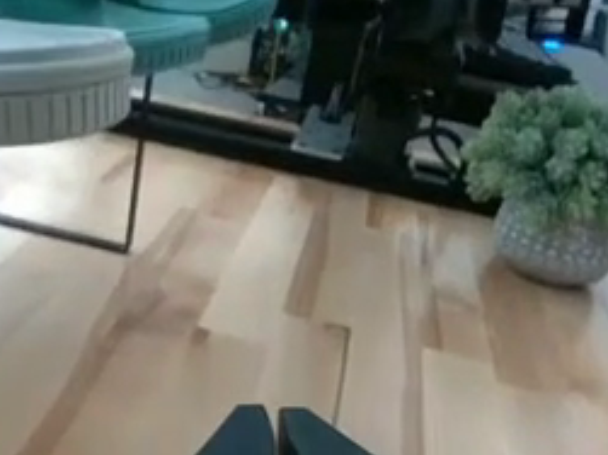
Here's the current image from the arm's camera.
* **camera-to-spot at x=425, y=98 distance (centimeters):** 71.0
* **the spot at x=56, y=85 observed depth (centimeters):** 21.6
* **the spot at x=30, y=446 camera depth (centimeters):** 27.6
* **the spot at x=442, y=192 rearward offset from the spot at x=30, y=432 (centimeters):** 35.7
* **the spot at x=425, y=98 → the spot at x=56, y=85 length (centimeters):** 52.8
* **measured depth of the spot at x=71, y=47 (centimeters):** 22.1
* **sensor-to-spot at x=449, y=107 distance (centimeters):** 72.5
